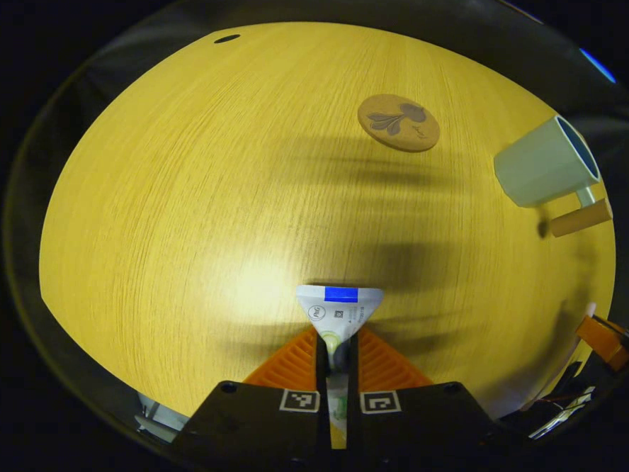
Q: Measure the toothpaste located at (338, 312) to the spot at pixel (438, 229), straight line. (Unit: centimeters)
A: 10.3 centimeters
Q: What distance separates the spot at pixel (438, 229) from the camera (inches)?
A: 6.0 inches
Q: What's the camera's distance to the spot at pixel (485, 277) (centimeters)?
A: 14.5 centimeters
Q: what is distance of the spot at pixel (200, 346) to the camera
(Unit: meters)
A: 0.131 meters
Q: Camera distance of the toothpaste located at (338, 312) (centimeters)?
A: 11.8 centimeters
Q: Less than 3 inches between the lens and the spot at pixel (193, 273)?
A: nope
